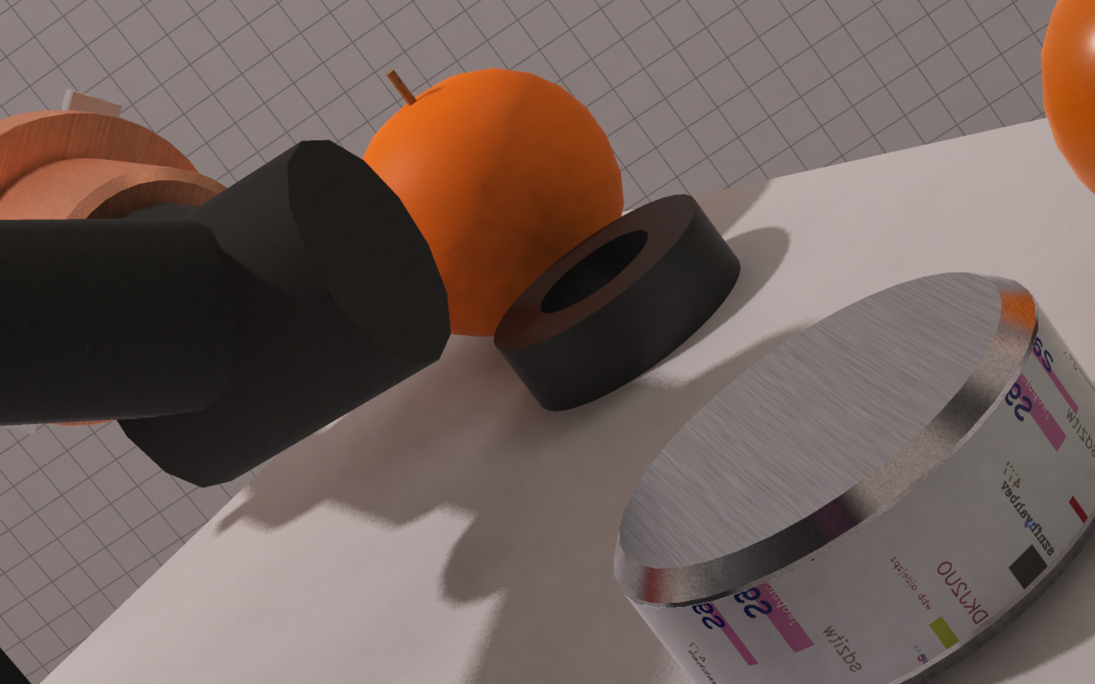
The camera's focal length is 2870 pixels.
Q: Which object, the can @ <869, 492> or the surface at <363, 288>, has more distance to the camera?
A: surface at <363, 288>
Q: Need depth of the surface at <921, 644> from the camera. Measure in centimetres. Just the number.
A: 45.1
Q: Who's closer to the camera, the surface at <927, 118> or the surface at <27, 132>?
A: surface at <27, 132>
Q: How far off is the surface at <211, 372> from whoever took this picture? Measure in centimetres. Just the number.
A: 60.5
Q: Need to know the nearer one: the surface at <612, 232> or the surface at <248, 227>.
A: surface at <248, 227>
Q: Estimate the real-world distance between the surface at <612, 232> and the can @ <869, 492>. Measure in centimetres. Just the number.
A: 27.5
